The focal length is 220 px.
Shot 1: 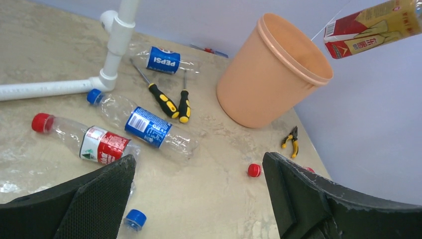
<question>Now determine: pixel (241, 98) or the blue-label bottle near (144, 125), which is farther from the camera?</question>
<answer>Pixel (241, 98)</answer>
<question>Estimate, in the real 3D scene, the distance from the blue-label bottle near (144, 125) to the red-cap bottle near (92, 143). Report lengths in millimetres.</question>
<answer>97 mm</answer>
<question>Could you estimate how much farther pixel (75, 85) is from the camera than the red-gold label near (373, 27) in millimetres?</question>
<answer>53 mm</answer>
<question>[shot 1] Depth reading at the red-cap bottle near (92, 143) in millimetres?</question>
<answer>336 mm</answer>
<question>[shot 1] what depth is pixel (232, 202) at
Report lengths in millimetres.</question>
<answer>473 mm</answer>
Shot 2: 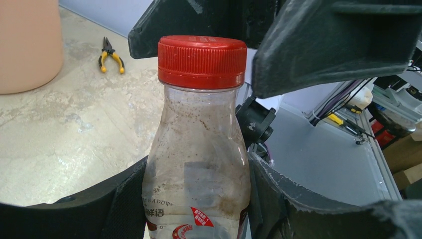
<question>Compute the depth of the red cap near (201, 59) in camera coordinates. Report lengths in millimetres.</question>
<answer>82 mm</answer>
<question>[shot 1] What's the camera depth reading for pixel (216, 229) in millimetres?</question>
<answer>421 mm</answer>
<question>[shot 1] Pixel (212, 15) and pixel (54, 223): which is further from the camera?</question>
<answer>Pixel (212, 15)</answer>
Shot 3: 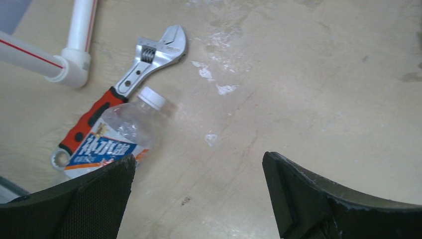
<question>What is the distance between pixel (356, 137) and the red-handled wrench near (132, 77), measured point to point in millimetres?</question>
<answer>308 mm</answer>
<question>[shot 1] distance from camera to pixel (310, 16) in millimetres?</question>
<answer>791 mm</answer>
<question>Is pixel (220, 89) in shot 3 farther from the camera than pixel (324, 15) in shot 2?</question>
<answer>Yes</answer>
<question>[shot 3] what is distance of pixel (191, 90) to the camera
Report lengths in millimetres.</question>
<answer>296 mm</answer>
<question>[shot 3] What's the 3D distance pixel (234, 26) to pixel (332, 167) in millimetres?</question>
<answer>231 mm</answer>
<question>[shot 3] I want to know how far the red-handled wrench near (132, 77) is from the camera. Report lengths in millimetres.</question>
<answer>291 mm</answer>
